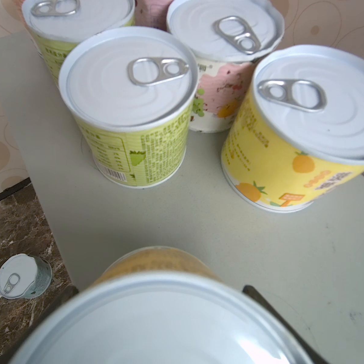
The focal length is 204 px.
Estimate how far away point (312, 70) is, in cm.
11.3
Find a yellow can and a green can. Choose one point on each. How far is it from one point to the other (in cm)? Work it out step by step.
Yellow can: pixel (312, 132), depth ≈ 9.5 cm
Green can: pixel (132, 103), depth ≈ 10.4 cm
Offset in the image plane ≈ 8.7 cm
Depth offset = 10.4 - 9.5 = 0.9 cm
Distance = sqrt(offset in the image plane^2 + depth offset^2) = sqrt(8.7^2 + 0.9^2) = 8.7 cm
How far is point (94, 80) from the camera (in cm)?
10.9
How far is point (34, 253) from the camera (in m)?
0.467
